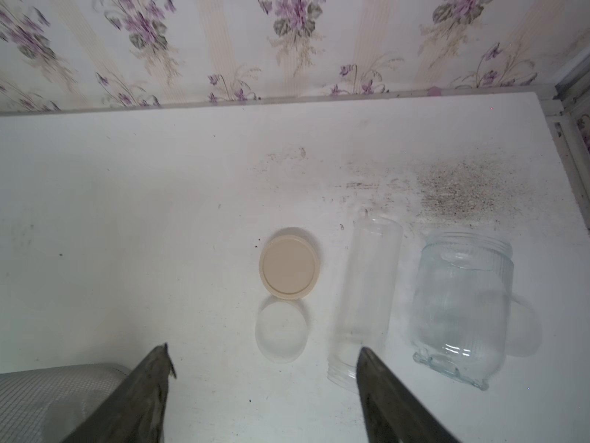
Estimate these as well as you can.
How wide is the white lid near (x=281, y=331), for grasping purposes (millimetres)?
Answer:
67
Could you tell me the width of the tall jar (millimetres)?
Answer:
62
The white lid near (x=281, y=331) is how far from the camera (millimetres)?
Answer:
313
Where along the depth axis is the tan lid near (x=289, y=267), counting from the camera (millimetres)?
Answer:
337
